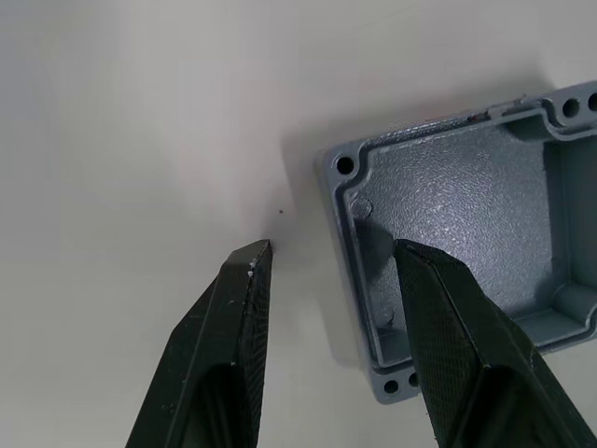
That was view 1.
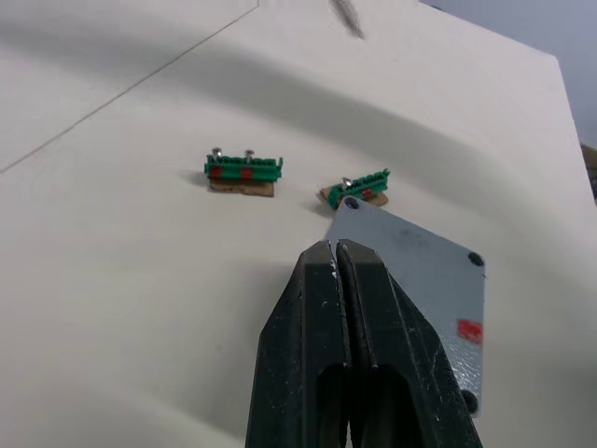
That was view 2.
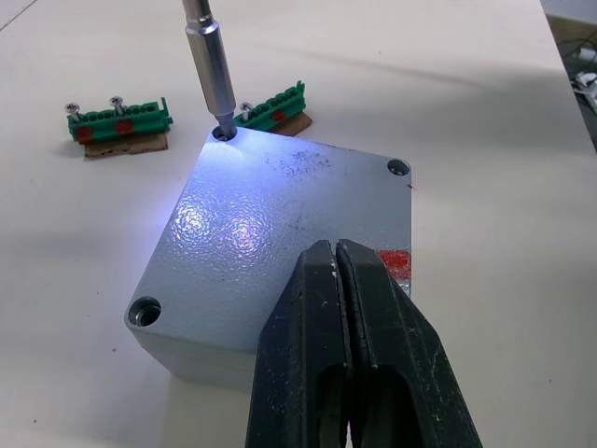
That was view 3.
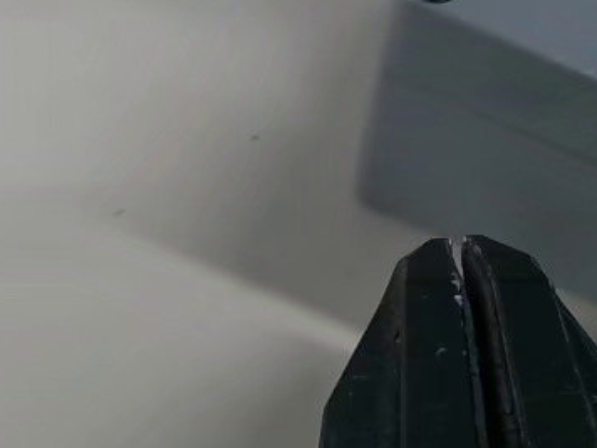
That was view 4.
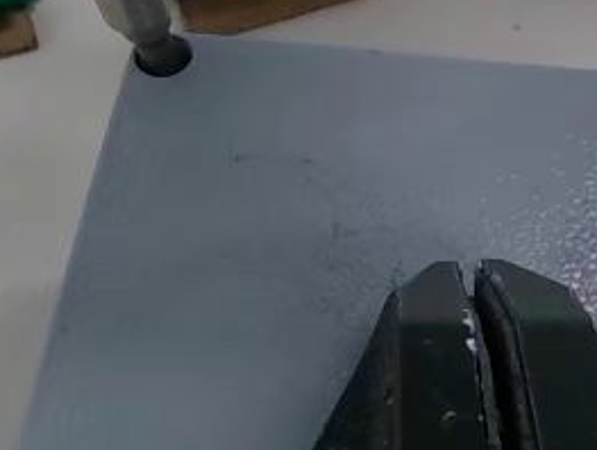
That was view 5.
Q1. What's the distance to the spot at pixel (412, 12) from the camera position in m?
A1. 0.190 metres.

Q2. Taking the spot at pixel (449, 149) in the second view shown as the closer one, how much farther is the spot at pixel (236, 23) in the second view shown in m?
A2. 0.061 metres.

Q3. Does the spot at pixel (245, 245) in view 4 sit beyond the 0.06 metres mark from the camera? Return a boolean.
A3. True

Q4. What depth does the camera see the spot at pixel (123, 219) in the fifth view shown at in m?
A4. 0.108 metres.

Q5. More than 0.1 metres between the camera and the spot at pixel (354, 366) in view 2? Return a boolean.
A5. False

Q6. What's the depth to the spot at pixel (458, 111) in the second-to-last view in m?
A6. 0.099 metres.

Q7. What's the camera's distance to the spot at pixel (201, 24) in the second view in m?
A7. 0.346 metres.

